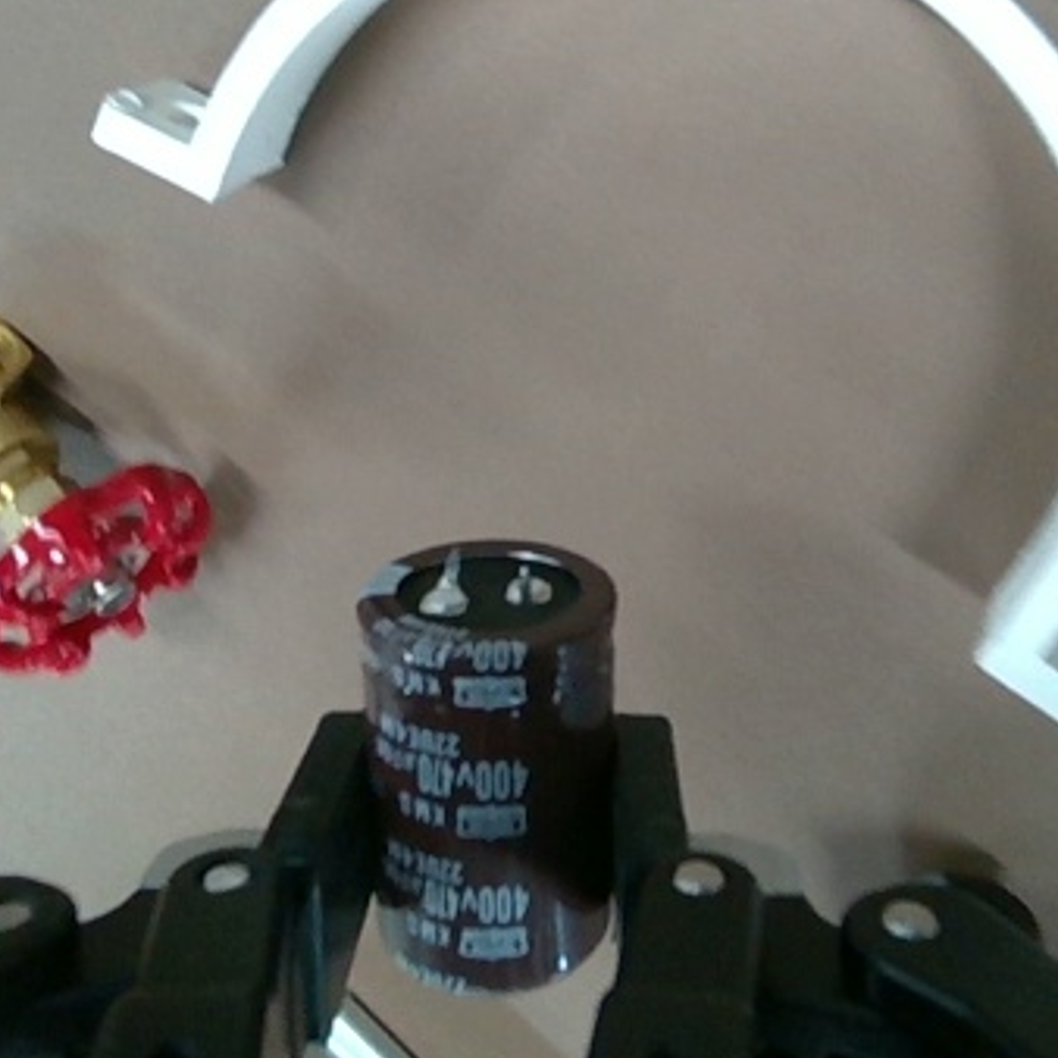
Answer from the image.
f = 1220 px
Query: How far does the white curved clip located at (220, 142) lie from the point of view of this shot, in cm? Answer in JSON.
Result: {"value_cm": 20.1}
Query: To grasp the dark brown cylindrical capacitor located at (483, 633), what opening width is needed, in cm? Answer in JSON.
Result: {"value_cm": 2.7}
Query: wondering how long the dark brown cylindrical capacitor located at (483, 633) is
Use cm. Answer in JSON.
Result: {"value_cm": 5.1}
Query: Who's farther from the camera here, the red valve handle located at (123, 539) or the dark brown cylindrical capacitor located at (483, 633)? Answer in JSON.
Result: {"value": "red valve handle"}
